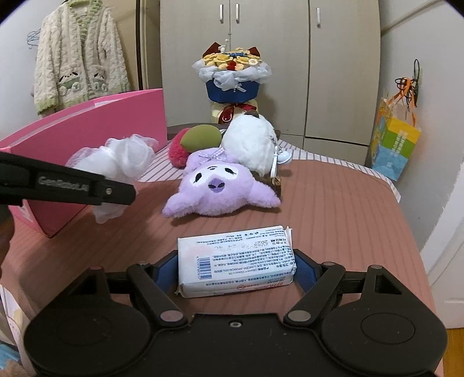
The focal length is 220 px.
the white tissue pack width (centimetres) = 3.7
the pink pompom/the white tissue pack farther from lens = pink pompom
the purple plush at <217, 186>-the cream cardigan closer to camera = purple plush
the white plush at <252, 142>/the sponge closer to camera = sponge
